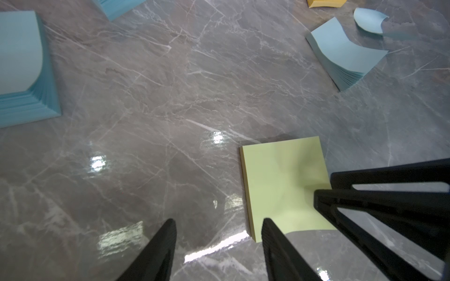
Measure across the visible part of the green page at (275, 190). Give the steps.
Actual size ~ 7.9 cm
Opposite edges: (246, 194), (329, 183)
Size in the image = sqrt((329 - 246)**2 + (194 - 183)**2) = 84 px
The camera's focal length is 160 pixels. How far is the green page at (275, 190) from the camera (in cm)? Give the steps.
Depth = focal length * actual size / size in the image = 160 * 7.9 / 84 = 15.0 cm
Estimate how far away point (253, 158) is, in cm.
14.4
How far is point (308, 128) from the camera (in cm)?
17.3
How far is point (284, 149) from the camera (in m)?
0.150
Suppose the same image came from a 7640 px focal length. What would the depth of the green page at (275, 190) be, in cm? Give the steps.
Depth = focal length * actual size / size in the image = 7640 * 7.9 / 84 = 718.5 cm
